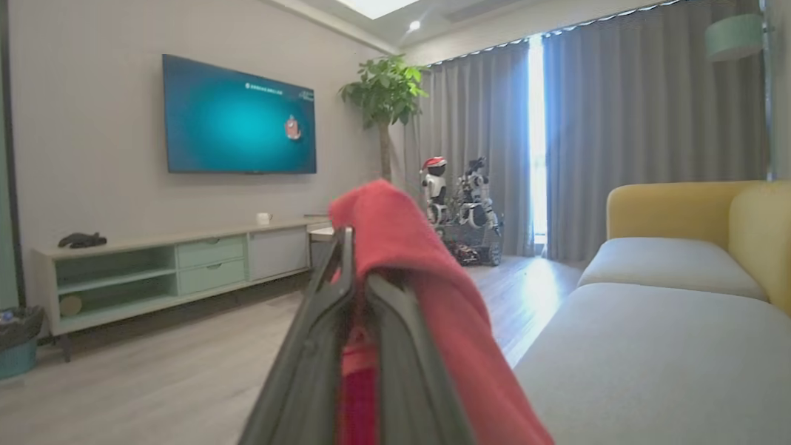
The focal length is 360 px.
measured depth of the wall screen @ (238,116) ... 253 cm
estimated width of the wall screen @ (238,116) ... 71 cm
